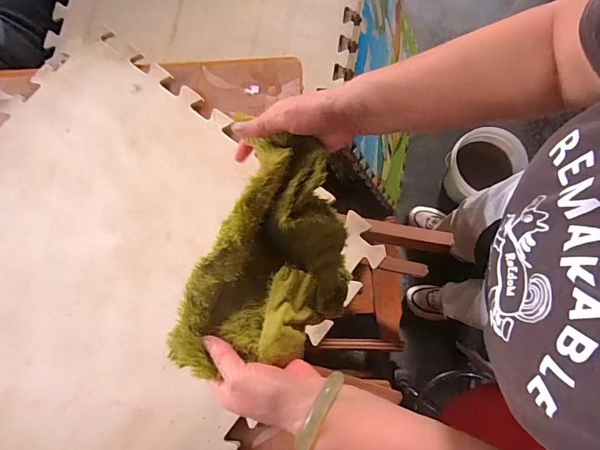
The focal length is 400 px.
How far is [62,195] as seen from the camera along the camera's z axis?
0.60 m

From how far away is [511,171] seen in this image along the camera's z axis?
1051 millimetres

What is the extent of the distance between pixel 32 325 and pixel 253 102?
17.11 inches

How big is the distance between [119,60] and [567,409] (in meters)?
0.69

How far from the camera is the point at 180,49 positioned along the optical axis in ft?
2.55

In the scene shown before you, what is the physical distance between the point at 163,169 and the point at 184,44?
1.057 ft

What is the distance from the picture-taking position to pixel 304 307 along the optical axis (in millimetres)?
398

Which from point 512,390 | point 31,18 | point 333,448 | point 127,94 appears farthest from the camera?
point 31,18

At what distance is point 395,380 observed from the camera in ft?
3.69

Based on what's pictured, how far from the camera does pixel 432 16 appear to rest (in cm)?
137.4

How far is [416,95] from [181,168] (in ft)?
1.19

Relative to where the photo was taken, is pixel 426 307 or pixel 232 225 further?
pixel 426 307

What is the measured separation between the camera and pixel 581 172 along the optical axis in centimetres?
22.8

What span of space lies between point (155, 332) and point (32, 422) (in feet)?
0.62

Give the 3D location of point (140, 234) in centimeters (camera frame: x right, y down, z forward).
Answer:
(-22.1, 1.3, 57.7)

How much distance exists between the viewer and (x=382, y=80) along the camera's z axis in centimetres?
35.9

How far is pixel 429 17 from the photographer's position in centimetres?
137.1

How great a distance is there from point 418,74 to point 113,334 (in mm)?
498

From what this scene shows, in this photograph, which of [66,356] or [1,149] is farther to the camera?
[1,149]

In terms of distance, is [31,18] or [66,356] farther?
[31,18]

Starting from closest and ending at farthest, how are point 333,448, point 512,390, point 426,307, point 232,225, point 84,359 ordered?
point 512,390
point 333,448
point 232,225
point 84,359
point 426,307

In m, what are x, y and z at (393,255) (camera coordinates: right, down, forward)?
(0.273, 0.088, 1.125)

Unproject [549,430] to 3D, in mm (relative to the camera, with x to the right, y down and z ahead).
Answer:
(155, 127, 232)
